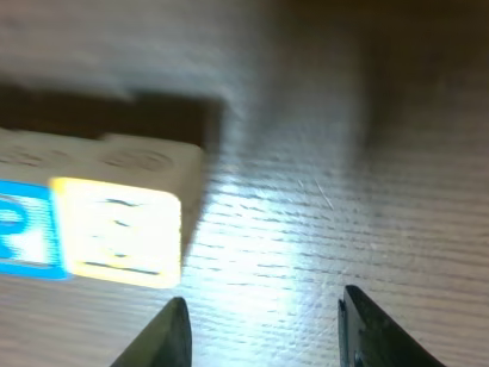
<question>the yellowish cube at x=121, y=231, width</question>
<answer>3 cm</answer>
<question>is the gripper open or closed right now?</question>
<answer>the gripper is open.</answer>
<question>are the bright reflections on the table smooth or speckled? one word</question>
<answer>speckled</answer>
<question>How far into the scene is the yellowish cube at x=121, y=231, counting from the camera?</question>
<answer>10 cm</answer>
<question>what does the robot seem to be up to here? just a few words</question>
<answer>probably reaching for a block</answer>
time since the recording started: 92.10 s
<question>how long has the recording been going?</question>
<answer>92.10 s</answer>
